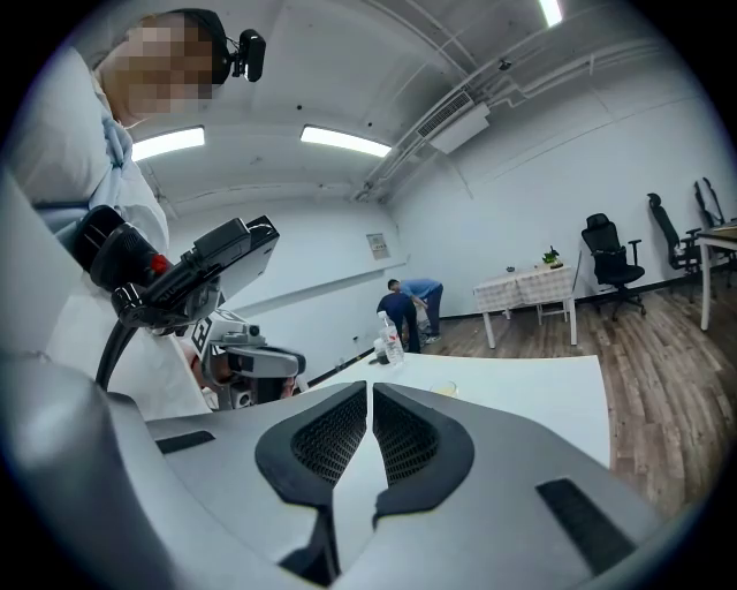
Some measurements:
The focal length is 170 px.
[request] Give the depth of point column 392, row 373 relative to the camera. I need it in metres.
[reply] 0.62 metres.
[request] Give the depth of point column 471, row 339 relative to the camera. I need it in metres.
[reply] 2.24 metres.
[request] Give the depth of point column 519, row 332 relative to the camera. I need it in metres.
[reply] 1.77 metres.
[request] Give the depth of point column 320, row 272 relative to the camera. I need it in metres.
[reply] 2.76 metres.
